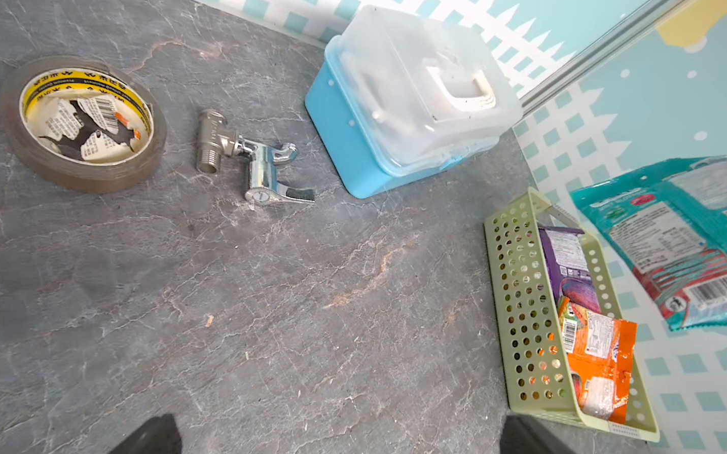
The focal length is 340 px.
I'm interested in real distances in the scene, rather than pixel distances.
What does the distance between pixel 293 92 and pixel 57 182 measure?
0.859 feet

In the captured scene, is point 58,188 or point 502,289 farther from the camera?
point 502,289

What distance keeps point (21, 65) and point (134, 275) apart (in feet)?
0.576

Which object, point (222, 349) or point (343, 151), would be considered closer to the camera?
point (222, 349)

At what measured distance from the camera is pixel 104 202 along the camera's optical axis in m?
0.241

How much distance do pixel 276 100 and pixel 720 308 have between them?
434mm

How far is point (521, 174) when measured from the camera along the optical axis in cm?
75.2

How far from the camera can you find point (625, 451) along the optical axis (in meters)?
0.564

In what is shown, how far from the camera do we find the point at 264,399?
256mm

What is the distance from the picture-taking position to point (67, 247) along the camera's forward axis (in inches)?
8.46

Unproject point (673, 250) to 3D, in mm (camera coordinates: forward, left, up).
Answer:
(317, -263, -20)

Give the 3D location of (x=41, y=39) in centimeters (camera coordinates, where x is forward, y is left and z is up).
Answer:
(25.9, 26.0, 14.2)

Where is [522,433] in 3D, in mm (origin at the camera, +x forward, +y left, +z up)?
(88, -40, -49)

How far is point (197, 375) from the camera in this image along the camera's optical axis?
0.767ft

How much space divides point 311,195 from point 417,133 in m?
0.115

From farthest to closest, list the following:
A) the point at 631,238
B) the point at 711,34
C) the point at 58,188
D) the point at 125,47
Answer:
the point at 711,34
the point at 631,238
the point at 125,47
the point at 58,188

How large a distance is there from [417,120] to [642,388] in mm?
479

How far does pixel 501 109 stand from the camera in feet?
1.456

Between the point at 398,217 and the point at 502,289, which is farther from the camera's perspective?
the point at 502,289

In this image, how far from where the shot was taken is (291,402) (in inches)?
10.57

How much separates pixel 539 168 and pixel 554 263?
425 mm

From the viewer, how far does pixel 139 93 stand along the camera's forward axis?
0.270 m

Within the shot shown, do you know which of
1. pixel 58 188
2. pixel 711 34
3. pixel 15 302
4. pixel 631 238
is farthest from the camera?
pixel 711 34
